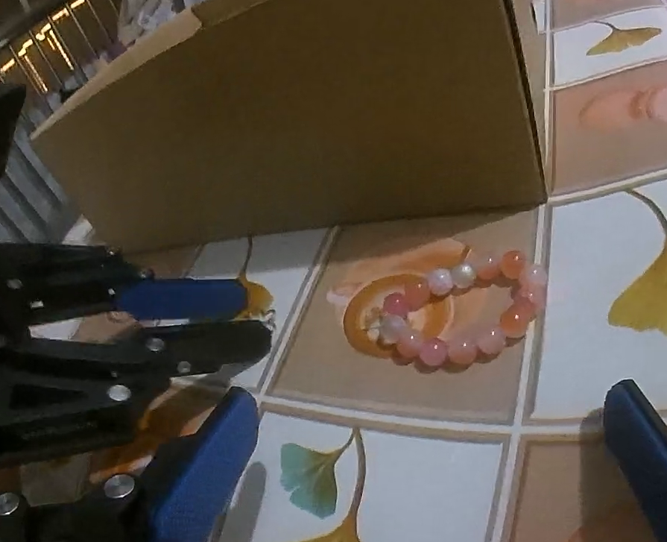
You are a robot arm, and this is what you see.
Relative to the camera, the spot at pixel (207,167) sits at a depth of 21.4 cm.
In the depth comparison of the spot at pixel (112,220) and the spot at pixel (532,316), the closer one is the spot at pixel (532,316).
Along the camera's viewing axis, the spot at pixel (118,4) is 224.9 cm out.
